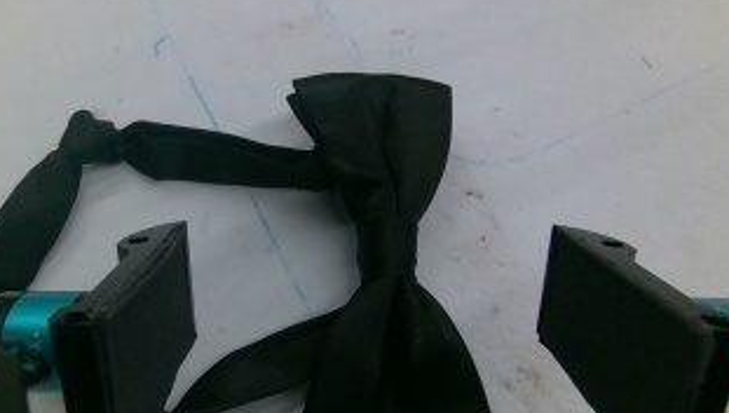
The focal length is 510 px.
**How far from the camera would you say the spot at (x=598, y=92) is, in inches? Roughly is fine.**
7 inches

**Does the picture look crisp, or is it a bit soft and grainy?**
A bit soft and grainy

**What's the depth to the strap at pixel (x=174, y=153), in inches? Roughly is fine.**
6 inches

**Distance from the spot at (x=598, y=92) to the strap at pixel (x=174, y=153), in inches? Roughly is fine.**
6 inches

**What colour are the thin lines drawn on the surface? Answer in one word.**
Blue

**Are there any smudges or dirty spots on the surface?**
Yes, a few brownish marks

